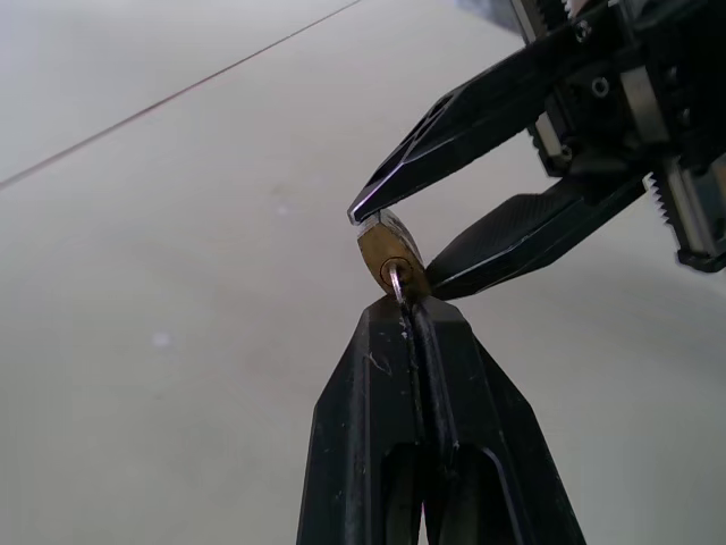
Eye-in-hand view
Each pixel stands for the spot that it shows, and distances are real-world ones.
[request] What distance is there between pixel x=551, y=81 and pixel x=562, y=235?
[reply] A string stretched from pixel x=551, y=81 to pixel x=562, y=235 would measure 4.0 cm.
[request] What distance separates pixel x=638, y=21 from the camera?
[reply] Pixel x=638, y=21 is at a depth of 10.2 cm.
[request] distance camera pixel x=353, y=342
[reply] The distance from the camera to pixel x=353, y=342 is 7.7 cm.
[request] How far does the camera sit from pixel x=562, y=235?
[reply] The camera is separated from pixel x=562, y=235 by 11.6 cm.
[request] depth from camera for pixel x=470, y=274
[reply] The range from the camera to pixel x=470, y=274 is 11.1 cm.
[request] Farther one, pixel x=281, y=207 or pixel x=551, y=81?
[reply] Given pixel x=281, y=207 and pixel x=551, y=81, the farther one from the lens is pixel x=281, y=207.
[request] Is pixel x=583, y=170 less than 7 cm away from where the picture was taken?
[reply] No
